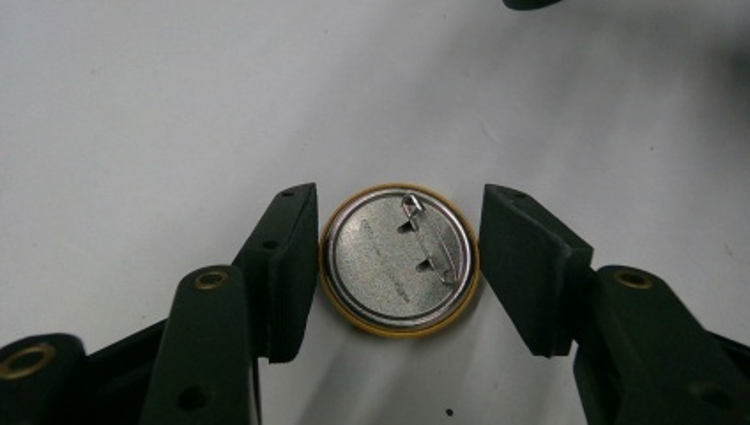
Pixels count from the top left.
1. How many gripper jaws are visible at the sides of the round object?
There are two gripper jaws.
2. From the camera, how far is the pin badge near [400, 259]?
about 10.5 cm
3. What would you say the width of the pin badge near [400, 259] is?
about 3.9 cm
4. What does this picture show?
A round pin badge with a yellow rim lies face down on a pale surface between two dark gripper jaws, with its metal back and safety pin showing.
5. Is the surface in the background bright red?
No, it's whitish grey.
